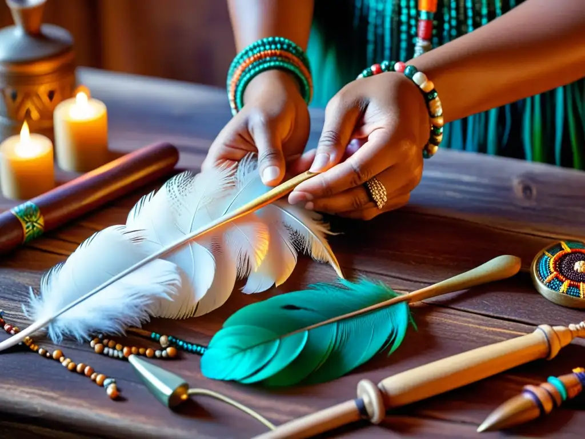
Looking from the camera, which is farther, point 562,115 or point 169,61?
point 169,61

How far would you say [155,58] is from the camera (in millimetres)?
1997

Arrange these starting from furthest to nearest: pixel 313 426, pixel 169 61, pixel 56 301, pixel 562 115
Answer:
1. pixel 169 61
2. pixel 562 115
3. pixel 56 301
4. pixel 313 426

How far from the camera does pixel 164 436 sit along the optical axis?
616 mm

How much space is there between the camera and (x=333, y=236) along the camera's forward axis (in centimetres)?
91

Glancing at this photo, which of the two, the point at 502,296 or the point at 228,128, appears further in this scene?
the point at 228,128

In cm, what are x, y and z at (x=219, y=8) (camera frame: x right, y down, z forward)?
(-20, -58, 189)

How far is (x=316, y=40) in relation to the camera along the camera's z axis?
4.32ft

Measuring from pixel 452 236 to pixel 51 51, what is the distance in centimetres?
67

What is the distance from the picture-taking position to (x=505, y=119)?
1.23 m

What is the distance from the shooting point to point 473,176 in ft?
3.51

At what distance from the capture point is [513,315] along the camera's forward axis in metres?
0.78

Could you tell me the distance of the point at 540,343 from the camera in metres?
0.70

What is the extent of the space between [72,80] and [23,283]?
1.48ft

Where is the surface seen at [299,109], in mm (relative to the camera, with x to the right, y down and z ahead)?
(10, -163, 1011)

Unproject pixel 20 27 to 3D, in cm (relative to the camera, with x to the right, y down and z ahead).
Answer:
(-43, -30, 107)

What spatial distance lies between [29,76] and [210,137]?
0.98ft

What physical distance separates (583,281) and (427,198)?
277 mm

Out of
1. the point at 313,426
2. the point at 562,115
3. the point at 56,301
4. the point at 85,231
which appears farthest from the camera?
the point at 562,115

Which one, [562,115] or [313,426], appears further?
[562,115]

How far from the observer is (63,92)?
111 centimetres

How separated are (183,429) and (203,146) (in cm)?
60

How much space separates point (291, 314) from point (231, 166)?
28cm
